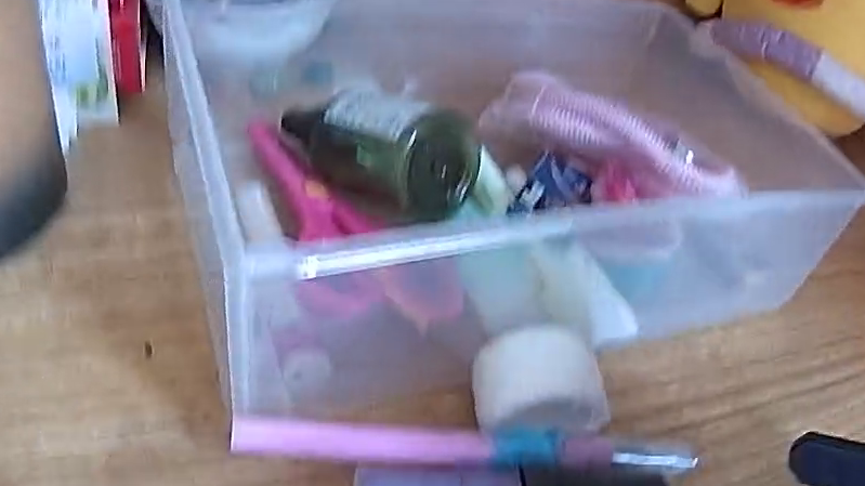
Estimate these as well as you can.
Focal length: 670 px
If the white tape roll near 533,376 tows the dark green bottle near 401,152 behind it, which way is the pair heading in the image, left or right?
Right.
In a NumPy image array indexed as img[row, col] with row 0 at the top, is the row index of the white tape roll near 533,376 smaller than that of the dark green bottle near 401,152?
No.
